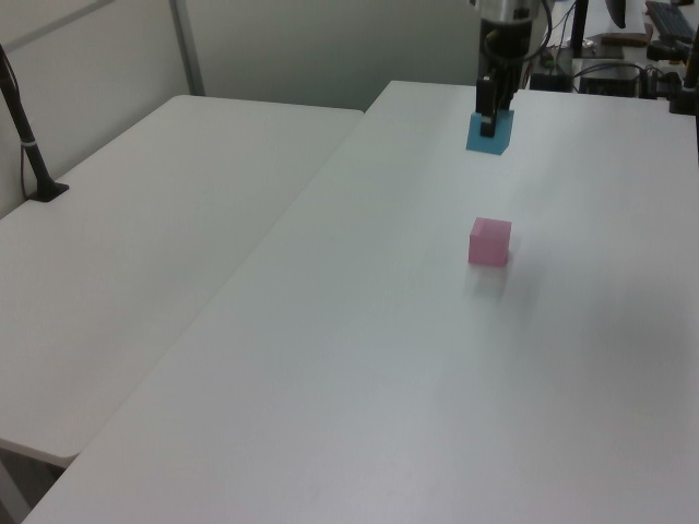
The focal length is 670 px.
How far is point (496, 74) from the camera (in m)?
1.01
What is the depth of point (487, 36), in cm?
99.9
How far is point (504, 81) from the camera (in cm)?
103.0
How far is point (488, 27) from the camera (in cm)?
99.1
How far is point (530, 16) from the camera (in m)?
0.97
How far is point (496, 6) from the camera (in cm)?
96.0
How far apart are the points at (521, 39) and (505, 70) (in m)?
0.05
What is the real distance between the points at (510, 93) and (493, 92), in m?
0.09
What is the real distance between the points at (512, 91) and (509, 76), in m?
0.06
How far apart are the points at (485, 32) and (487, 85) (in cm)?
8.1
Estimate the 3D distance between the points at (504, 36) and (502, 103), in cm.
14.3
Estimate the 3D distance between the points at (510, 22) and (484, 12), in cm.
4.1
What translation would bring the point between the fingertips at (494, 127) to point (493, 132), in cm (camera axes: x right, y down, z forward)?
-0.9, 1.6, -3.3
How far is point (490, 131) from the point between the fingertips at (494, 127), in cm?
3.9
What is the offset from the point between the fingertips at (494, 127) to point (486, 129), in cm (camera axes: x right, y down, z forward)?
-2.0, 1.1, -3.6
